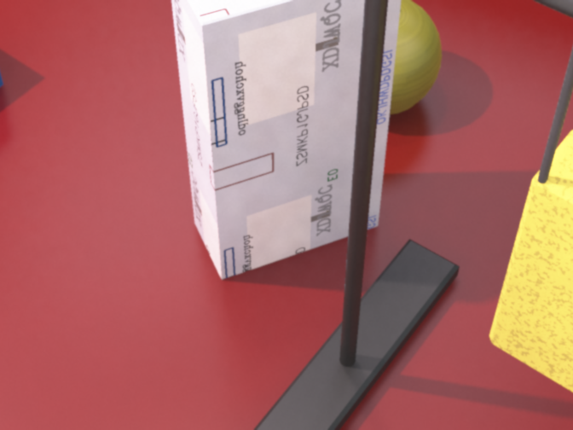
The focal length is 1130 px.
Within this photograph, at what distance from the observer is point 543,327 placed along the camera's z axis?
16.57 inches

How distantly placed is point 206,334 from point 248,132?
11.4cm

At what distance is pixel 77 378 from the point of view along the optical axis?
0.545 meters

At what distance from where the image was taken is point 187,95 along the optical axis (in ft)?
1.689

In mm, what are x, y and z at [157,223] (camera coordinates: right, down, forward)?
(-69, 5, 603)

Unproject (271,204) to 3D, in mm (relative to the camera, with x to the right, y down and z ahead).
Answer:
(-7, -5, 549)

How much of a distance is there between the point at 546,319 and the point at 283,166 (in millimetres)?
163

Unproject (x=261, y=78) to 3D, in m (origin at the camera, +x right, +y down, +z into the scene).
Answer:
(-0.011, -0.058, 0.481)

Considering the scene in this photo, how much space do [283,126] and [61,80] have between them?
21.0cm

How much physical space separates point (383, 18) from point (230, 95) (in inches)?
5.06

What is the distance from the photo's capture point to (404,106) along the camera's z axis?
0.627 m

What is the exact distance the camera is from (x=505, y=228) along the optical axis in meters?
0.602

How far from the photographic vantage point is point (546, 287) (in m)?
0.404

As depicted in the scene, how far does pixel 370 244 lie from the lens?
59.5 cm

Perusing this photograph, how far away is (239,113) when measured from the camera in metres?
0.491

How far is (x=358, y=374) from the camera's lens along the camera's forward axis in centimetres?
53.2
